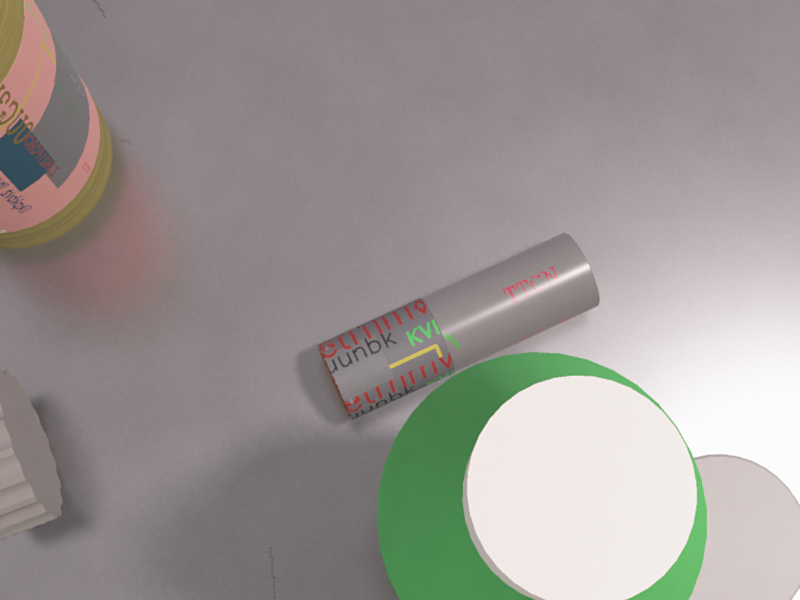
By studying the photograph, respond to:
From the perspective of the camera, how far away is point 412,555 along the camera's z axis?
0.663 feet

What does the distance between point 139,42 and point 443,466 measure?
0.202m

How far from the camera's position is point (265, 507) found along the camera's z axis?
1.062 feet

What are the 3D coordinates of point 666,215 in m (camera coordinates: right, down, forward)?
(0.072, -0.023, 0.342)

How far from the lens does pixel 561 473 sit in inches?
6.56

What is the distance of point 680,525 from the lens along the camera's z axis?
0.542ft

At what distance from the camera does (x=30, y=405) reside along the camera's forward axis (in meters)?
0.322

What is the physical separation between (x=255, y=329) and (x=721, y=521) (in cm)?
12.7

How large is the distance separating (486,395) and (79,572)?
0.160 m

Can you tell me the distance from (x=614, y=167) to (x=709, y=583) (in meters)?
0.113

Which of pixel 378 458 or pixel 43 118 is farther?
pixel 378 458

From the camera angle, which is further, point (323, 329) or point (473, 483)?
point (323, 329)

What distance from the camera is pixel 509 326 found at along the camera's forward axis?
1.036 feet

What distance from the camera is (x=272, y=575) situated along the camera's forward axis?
12.59 inches

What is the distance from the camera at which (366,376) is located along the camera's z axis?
1.020 ft

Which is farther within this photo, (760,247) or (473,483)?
(760,247)

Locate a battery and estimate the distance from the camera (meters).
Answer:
(459, 324), 0.313 meters

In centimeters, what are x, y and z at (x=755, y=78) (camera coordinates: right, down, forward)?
(9.8, -6.1, 35.1)
